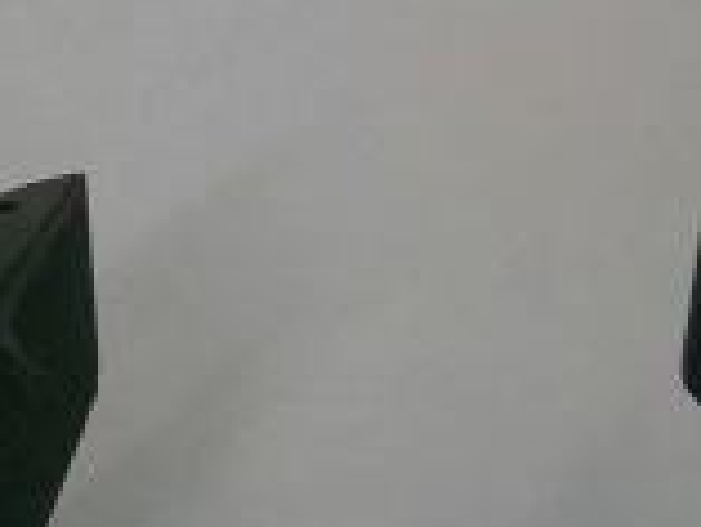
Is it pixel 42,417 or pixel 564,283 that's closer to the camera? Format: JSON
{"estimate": "pixel 42,417"}

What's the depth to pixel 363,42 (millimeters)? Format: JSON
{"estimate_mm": 216}

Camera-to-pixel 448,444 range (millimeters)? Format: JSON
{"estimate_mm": 177}

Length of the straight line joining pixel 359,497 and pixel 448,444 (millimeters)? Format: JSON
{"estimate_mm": 21}

